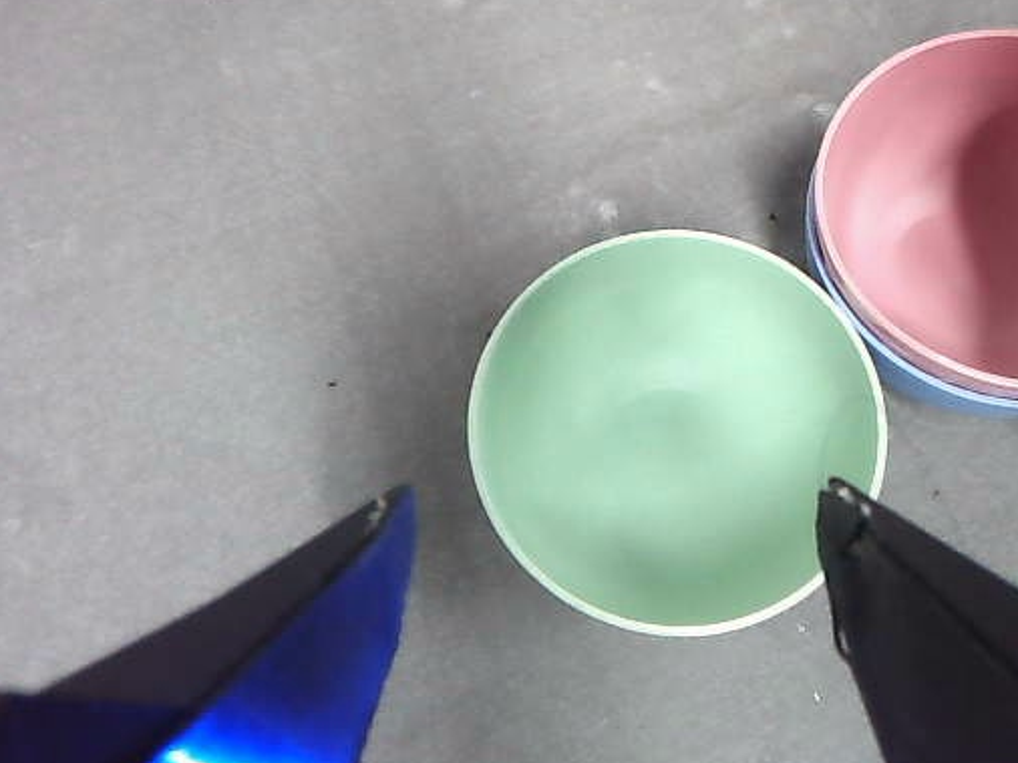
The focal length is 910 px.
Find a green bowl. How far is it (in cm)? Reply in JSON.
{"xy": [679, 427], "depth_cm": 39.8}
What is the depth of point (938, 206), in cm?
41.3
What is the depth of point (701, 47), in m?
0.486
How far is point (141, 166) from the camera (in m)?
0.463
